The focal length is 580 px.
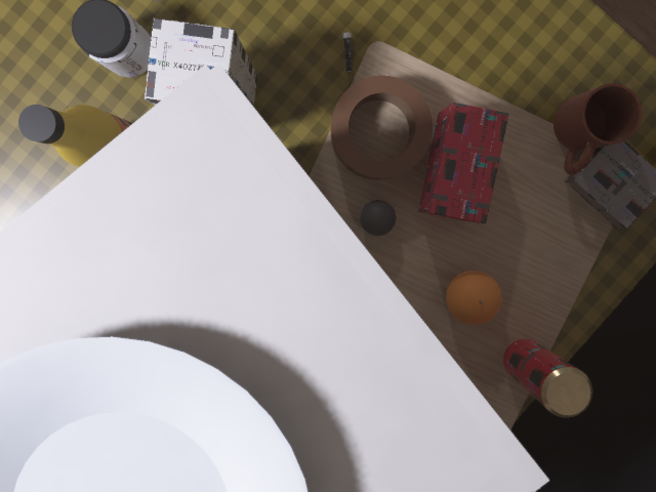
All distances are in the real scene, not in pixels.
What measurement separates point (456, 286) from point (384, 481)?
1.368 ft

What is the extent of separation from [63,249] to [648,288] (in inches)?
47.32

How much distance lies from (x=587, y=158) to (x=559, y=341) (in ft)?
0.762

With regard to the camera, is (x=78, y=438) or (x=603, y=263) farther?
(x=603, y=263)

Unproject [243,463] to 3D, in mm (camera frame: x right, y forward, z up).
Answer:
(-39, 270, -101)

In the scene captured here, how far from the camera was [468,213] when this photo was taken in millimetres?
633

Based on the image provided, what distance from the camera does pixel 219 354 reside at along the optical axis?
27.6 centimetres

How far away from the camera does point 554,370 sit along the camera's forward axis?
597 mm

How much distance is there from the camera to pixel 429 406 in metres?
0.279

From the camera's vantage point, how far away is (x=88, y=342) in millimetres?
254

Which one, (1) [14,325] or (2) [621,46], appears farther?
(2) [621,46]

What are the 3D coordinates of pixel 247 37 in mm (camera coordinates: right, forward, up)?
(-96, 695, 248)

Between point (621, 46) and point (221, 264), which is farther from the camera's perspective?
point (621, 46)

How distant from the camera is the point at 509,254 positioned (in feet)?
2.354

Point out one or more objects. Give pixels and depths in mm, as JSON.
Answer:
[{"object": "bottle", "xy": [72, 129], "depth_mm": 505}, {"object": "box", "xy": [616, 183], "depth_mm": 686}, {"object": "ball", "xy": [377, 217], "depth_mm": 669}, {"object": "jar", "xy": [112, 37], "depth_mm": 597}]

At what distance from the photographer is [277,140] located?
269 millimetres

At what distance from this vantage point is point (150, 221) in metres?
0.271

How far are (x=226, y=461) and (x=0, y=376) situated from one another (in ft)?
0.350
